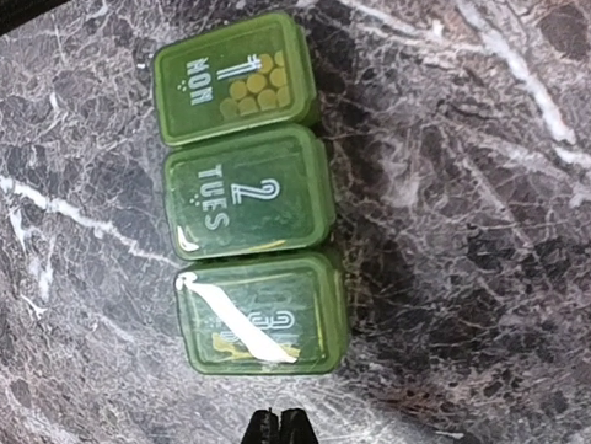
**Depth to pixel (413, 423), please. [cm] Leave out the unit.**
11.2

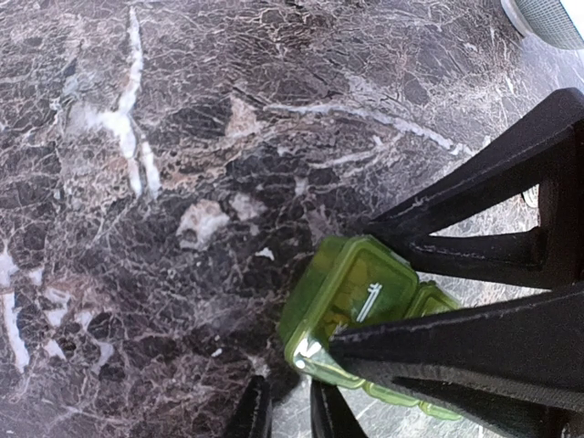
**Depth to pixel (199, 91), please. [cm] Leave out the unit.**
9.4

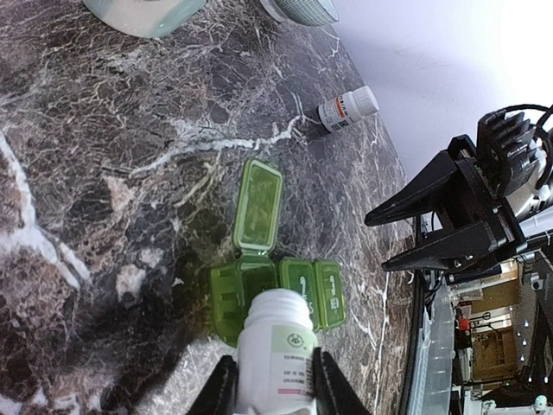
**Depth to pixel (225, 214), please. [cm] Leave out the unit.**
15.3

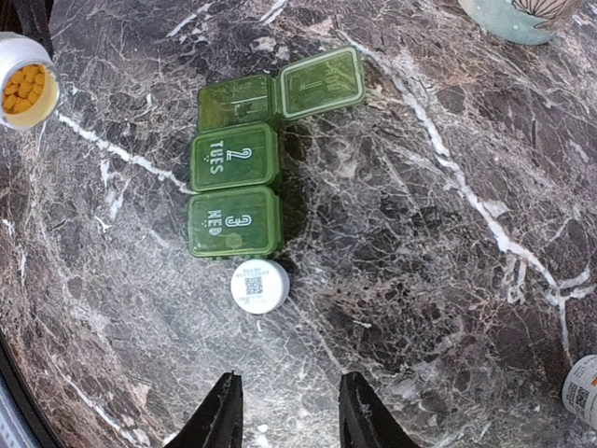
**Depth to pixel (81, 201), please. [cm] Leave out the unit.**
18.9

